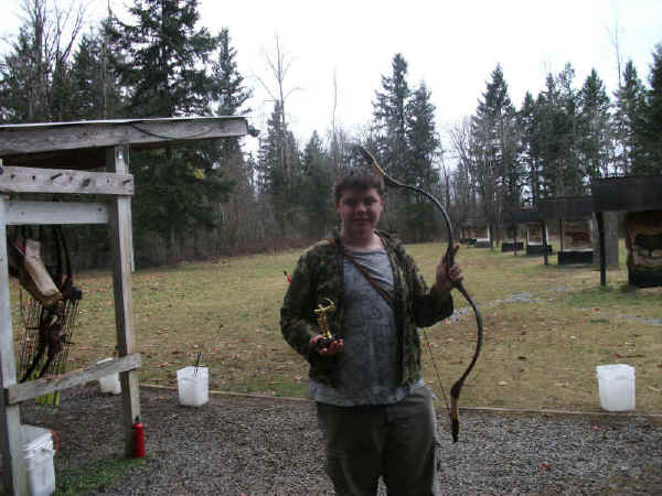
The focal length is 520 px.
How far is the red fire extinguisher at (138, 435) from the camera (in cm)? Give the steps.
Opposite edges: (138, 416), (139, 458)
Physical size ≈ 32.1 cm
Apparent size = sqrt((139 - 138)^2 + (458 - 416)^2) = 42 px
Distance from the camera = focal length * physical size / apparent size = 520 * 32.1 / 42 = 397.4 cm
